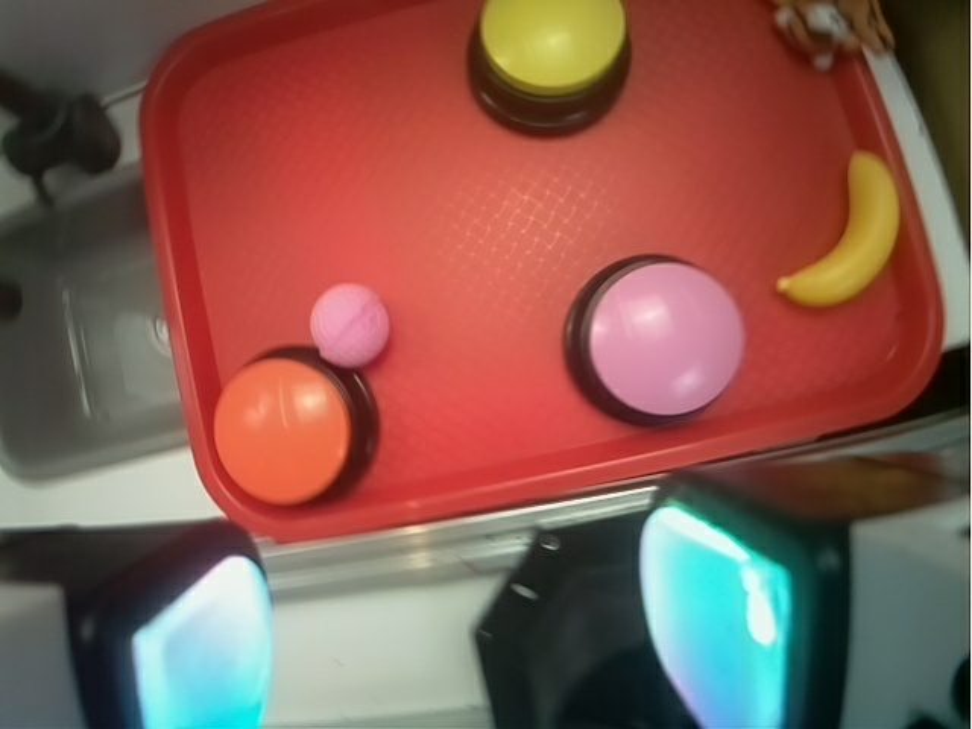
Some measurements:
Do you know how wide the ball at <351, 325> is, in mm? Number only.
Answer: 37
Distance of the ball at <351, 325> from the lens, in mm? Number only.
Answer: 235
